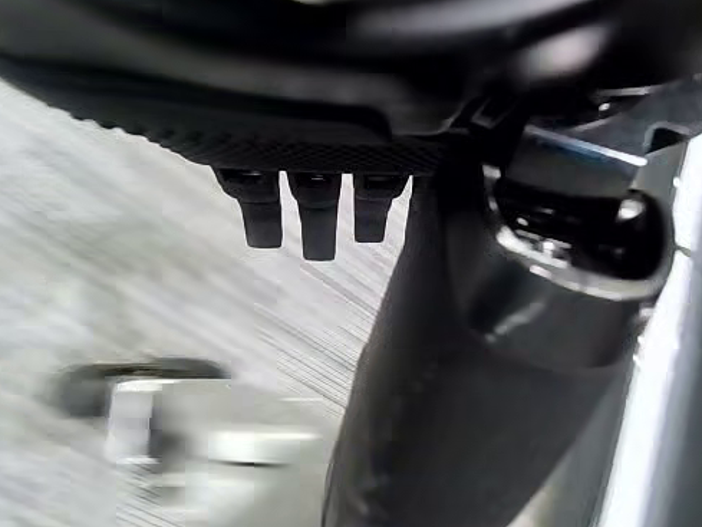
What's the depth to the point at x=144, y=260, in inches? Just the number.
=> 23.1
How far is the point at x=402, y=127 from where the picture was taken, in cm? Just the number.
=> 6.8
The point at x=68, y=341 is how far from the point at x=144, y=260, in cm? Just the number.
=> 13.1
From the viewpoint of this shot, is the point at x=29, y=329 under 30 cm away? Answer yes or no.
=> no
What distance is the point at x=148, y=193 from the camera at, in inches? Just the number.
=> 23.2
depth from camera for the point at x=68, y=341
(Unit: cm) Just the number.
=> 56.0
